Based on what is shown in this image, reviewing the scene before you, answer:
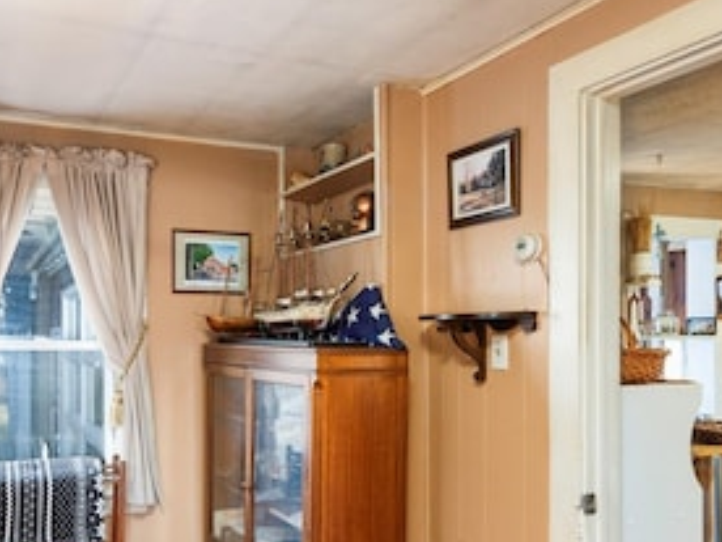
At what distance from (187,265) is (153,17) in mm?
1470

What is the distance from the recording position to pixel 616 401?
2.20 metres

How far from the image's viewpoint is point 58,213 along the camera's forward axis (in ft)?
9.57

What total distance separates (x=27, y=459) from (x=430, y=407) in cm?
187

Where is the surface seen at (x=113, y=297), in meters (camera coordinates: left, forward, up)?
(1.20, 3.00, -0.13)

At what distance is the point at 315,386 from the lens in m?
2.31

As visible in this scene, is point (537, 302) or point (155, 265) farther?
point (155, 265)

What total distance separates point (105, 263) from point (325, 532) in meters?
1.62

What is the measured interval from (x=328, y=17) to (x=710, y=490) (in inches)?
124

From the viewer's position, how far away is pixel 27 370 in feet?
9.58

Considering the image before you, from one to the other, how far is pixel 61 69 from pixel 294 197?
1.43 m

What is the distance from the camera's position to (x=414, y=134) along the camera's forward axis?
283 cm

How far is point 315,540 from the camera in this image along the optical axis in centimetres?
225

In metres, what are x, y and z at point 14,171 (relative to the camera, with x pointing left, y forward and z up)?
(1.60, 2.82, 0.46)

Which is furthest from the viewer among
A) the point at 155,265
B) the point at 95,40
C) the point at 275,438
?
the point at 155,265

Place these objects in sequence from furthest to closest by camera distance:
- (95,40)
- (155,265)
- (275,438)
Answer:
(155,265)
(275,438)
(95,40)

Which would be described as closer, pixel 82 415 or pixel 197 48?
pixel 197 48

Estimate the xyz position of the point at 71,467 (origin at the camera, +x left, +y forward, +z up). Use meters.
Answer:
(1.30, 2.71, -0.88)

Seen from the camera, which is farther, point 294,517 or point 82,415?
point 82,415

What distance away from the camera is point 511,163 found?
243 cm

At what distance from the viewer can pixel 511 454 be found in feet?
7.73

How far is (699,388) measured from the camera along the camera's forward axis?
2.57 meters

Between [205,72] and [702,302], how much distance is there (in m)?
4.05
